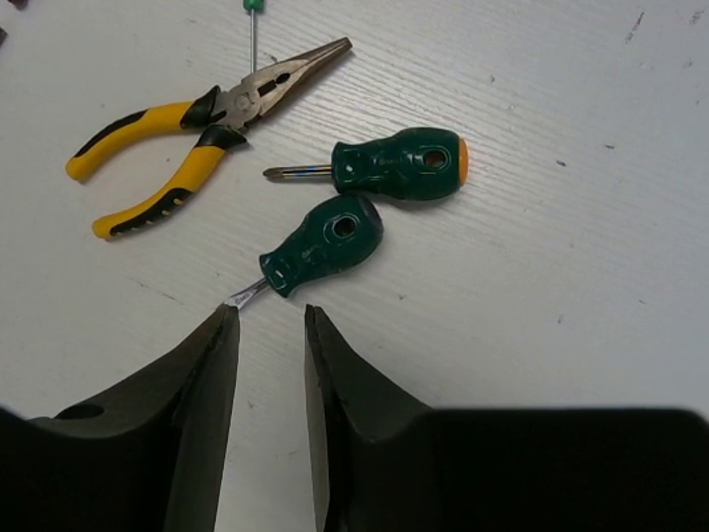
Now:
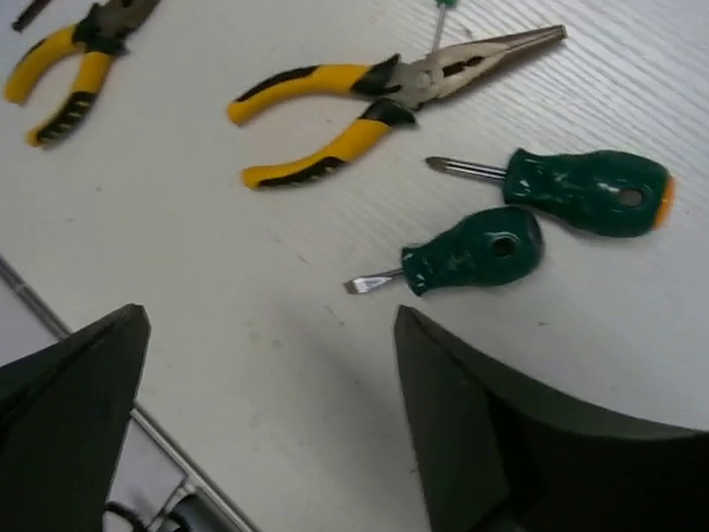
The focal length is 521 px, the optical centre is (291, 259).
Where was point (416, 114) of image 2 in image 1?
[245, 135]
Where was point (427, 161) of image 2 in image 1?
[265, 174]
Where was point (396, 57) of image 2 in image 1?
[216, 88]
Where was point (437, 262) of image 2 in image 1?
[293, 258]
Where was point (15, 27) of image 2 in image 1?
out of view
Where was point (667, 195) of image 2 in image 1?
[462, 153]
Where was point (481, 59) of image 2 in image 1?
[288, 75]
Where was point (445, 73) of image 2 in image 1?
[261, 93]
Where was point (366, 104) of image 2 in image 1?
[198, 135]
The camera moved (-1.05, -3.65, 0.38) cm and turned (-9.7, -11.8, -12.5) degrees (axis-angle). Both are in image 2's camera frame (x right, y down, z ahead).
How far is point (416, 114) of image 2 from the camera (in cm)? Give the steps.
Match in image 1: (245, 135)
Lens distortion: small
With the camera's turn undone = (245, 135) rotated by (9.7, 11.8, 12.5) degrees = (393, 40)
Disparity in y = 40 − 114 = -74 px
Pixels from centre = 40 − 259 = -219 px
Depth = (focal length × move down − pixels from centre × move ahead) ÷ disparity = (521 × (-3.65) − (-219) × 0.38) ÷ (-74) = (-1901.65 − (-83.22)) ÷ (-74) = -1818.43 ÷ (-74) = 24.6 cm
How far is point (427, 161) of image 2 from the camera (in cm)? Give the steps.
Match in image 1: (265, 174)
Lens distortion: small
With the camera's turn undone = (265, 174) rotated by (9.7, 11.8, 12.5) degrees = (404, 87)
Disparity in y = 87 − 161 = -74 px
Pixels from centre = 87 − 259 = -172 px
Depth = (focal length × move down − pixels from centre × move ahead) ÷ disparity = (521 × (-3.65) − (-172) × 0.38) ÷ (-74) = (-1901.65 − (-65.36)) ÷ (-74) = -1836.29 ÷ (-74) = 24.8 cm
